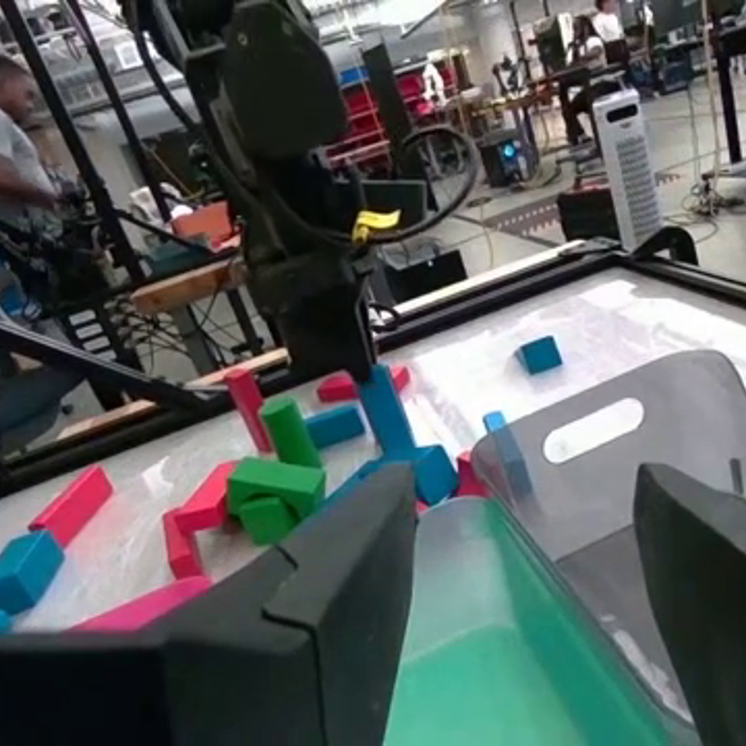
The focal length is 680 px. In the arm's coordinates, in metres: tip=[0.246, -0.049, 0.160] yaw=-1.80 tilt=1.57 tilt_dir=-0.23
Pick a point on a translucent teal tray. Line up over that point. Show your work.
Translucent teal tray: at (517, 680)
Where the gripper would land: below the picture
Offset right in the picture ≈ -0.037 m
Offset up in the picture ≈ 0.126 m
Picture right, in the arm's axes = (cos(yaw), sin(yaw)) = (cos(-1.80), sin(-1.80)) = (-0.227, -0.974)
Picture up, in the arm's axes = (-sin(yaw), cos(yaw)) = (0.974, -0.227)
Move = offset right × picture right + offset up × picture up = -0.037 × (-0.227, -0.974) + 0.126 × (0.974, -0.227) = (0.131, 0.007) m
New position = tip + move = (0.246, -0.049) + (0.131, 0.007) = (0.377, -0.042) m
Distance to move = √(0.131² + 0.007²) = 0.131 m
Lined up before moving (within 0.02 m)? 0.131 ≥ 0.02, so no
